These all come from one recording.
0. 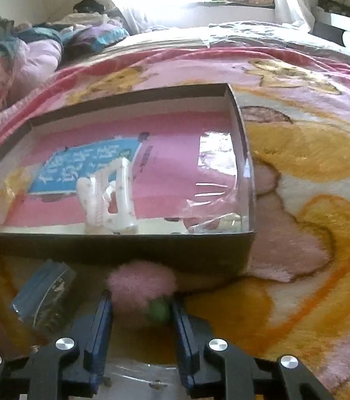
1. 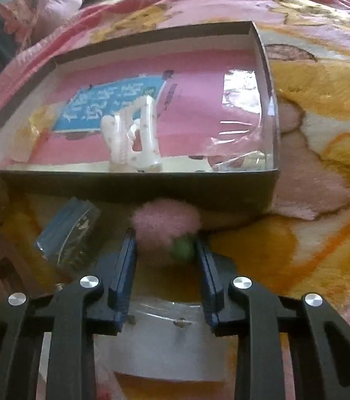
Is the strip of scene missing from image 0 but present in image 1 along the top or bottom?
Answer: bottom
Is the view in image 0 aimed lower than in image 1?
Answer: no
